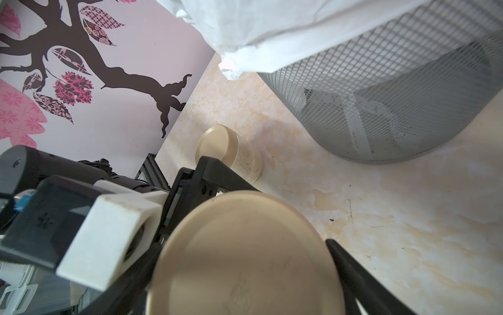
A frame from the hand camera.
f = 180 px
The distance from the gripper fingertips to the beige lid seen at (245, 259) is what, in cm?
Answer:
Estimated at 1.3 cm.
